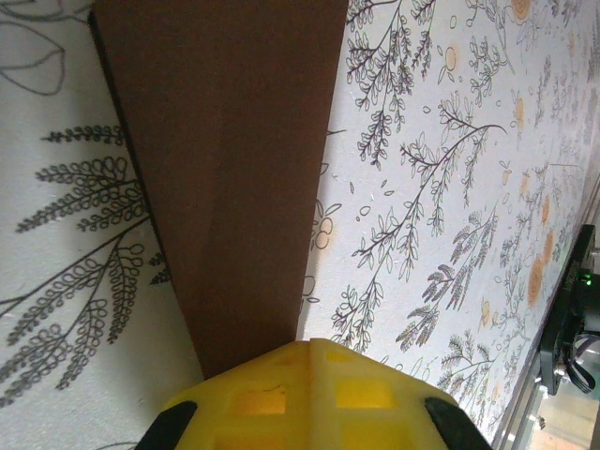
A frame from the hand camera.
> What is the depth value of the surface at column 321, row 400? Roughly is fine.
0.06m.
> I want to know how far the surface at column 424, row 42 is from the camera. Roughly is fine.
0.13m.
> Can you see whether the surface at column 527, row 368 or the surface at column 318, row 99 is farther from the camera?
The surface at column 527, row 368.
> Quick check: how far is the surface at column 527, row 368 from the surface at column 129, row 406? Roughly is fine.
0.32m.
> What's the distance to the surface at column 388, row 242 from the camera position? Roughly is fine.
0.12m.
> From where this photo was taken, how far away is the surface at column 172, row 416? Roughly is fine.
0.06m.
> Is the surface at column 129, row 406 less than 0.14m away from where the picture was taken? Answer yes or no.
Yes.
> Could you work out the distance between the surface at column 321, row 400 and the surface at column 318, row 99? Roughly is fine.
0.06m.
